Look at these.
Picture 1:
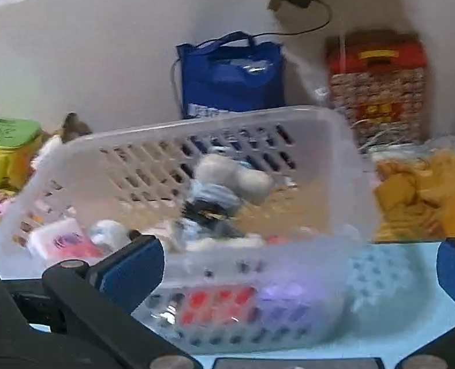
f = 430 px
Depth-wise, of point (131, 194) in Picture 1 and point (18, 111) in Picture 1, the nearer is point (131, 194) in Picture 1.
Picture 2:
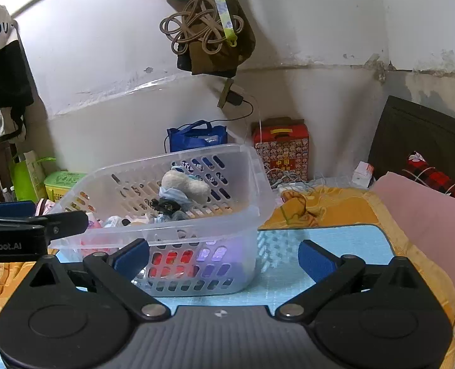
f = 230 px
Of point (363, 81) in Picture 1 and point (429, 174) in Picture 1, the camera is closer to point (429, 174) in Picture 1.
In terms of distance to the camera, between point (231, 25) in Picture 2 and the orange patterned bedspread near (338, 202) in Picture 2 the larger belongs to the orange patterned bedspread near (338, 202) in Picture 2.
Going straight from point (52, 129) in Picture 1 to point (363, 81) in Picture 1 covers 90.1cm.
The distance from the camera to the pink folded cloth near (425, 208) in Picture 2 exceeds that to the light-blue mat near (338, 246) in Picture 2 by 24.2cm.
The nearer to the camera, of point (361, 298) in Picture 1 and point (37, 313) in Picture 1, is point (37, 313) in Picture 1.
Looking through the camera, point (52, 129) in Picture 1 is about 121.5cm away.
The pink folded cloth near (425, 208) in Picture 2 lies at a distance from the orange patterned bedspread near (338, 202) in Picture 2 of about 33.3cm.
